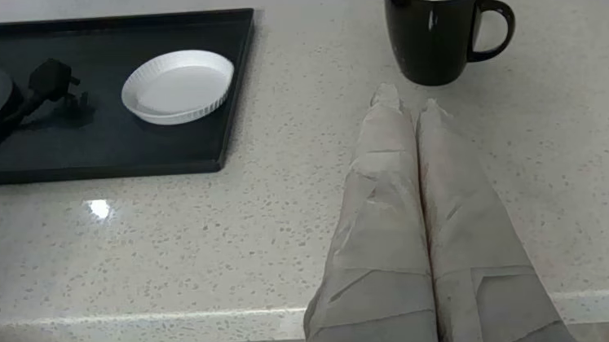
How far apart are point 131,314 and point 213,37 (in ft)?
1.027

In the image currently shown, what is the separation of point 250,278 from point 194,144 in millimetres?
144

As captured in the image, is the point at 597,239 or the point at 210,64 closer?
the point at 597,239

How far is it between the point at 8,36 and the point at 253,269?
42.1cm

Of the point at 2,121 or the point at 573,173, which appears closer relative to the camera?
the point at 573,173

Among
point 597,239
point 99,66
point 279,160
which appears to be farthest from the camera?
point 99,66

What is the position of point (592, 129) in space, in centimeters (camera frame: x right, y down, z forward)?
(24.0, -3.4, 41.4)

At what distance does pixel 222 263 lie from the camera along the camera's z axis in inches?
14.63

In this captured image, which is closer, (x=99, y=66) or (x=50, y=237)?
(x=50, y=237)

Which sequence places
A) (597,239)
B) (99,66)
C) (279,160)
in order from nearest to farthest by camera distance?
1. (597,239)
2. (279,160)
3. (99,66)

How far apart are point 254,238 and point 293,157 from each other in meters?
0.080

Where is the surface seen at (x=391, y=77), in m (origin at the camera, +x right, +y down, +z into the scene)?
(0.083, -0.087, 0.487)

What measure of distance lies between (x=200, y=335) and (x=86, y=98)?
26.7 centimetres

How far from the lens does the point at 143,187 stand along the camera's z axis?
0.426 m

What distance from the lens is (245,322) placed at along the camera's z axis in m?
0.350

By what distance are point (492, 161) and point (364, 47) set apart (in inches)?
7.43

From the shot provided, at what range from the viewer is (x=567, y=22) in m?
0.526

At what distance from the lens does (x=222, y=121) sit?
18.42 inches

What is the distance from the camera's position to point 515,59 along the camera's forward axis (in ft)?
1.606

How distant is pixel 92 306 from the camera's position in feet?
1.191

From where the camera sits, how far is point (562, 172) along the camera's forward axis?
0.388m

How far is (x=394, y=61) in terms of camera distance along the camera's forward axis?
504mm

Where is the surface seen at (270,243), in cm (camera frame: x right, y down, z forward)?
(-2.2, 5.1, 37.6)
